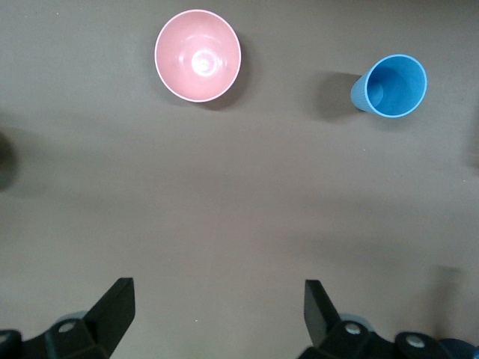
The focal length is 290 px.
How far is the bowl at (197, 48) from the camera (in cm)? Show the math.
Actual span ≈ 13.4 cm
Opposite edges: (155, 56), (240, 56)
Apparent span = 240 − 155 = 85 px
Depth = focal length × actual span / apparent span = 290 × 13.4 / 85 = 45.7 cm
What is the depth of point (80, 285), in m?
0.600
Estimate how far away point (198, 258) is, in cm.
57.2
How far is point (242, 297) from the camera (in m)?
0.584
